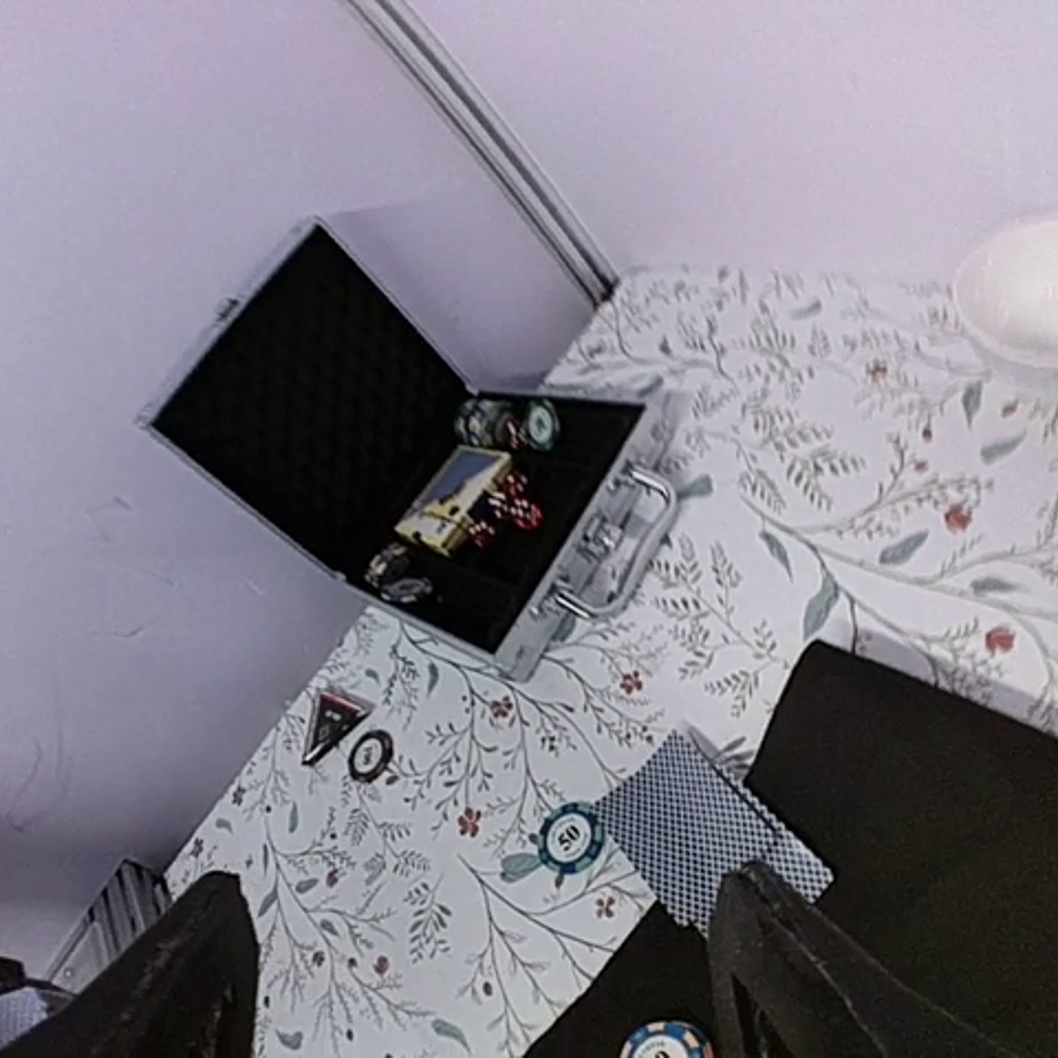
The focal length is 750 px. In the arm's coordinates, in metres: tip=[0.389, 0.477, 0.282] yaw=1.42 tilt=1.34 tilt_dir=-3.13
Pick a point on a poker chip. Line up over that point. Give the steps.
Poker chip: pixel (569, 836)
Spot straight below the gripper: (840, 1035)
Offset right in the image ≈ -0.114 m
Offset up in the image ≈ 0.135 m
Image right, in the arm's axes = (cos(yaw), sin(yaw)) = (cos(1.42), sin(1.42)) = (0.150, 0.989)
Image up, in the arm's axes = (-sin(yaw), cos(yaw)) = (-0.989, 0.150)
Move = offset right × image right + offset up × image up = -0.114 × (0.150, 0.989) + 0.135 × (-0.989, 0.150) = (-0.151, -0.092) m
Goal = tip + move = (0.389, 0.477) + (-0.151, -0.092) = (0.238, 0.385) m
Distance to move = √((-0.151)² + (-0.092)²) = 0.177 m
Already lined up (within 0.02 m)? 0.177 ≥ 0.02, so no
